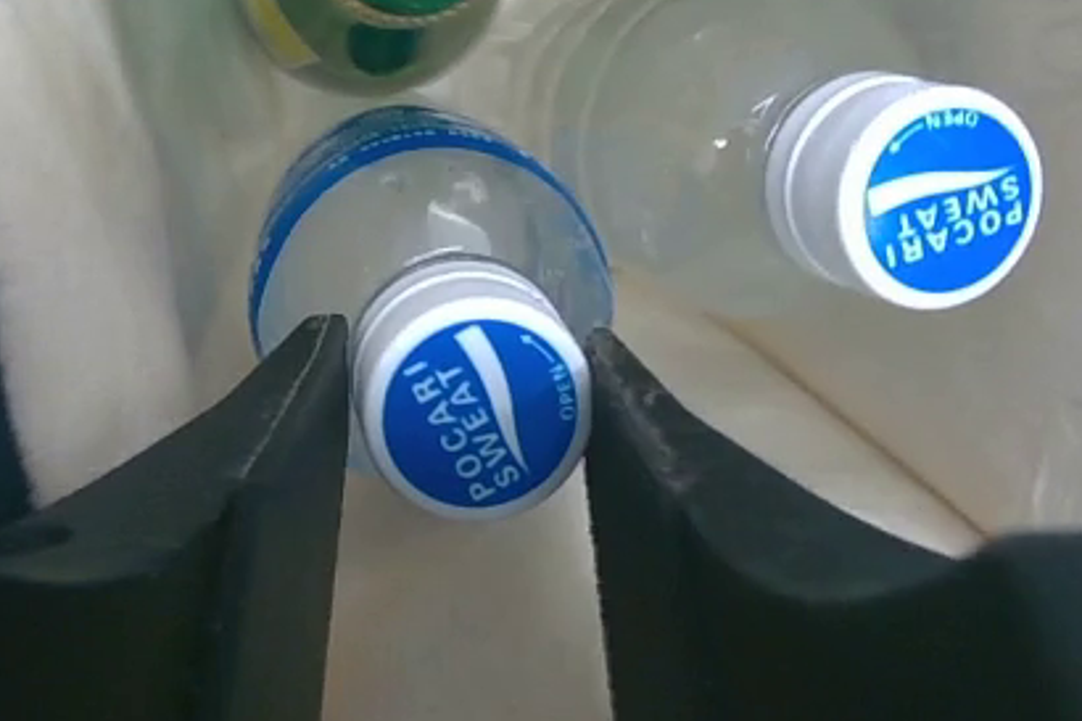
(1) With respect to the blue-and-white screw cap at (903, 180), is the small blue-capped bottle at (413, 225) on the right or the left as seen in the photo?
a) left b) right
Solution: a)
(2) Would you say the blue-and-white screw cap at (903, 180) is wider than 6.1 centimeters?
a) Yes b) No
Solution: b)
